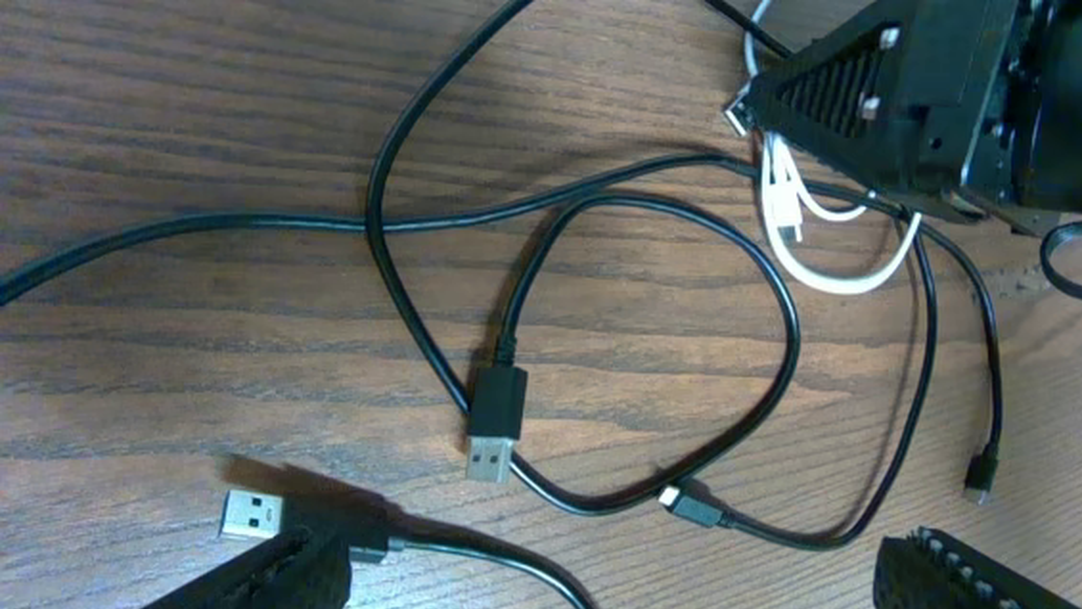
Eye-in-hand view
What's your best estimate of how long the USB plug at (x=495, y=414) is in mm?
around 35mm
How far does the camera sit from the USB plug at (x=495, y=414) in mm?
around 183mm
Can I get the width of the USB plug at (x=495, y=414) in mm?
around 15mm
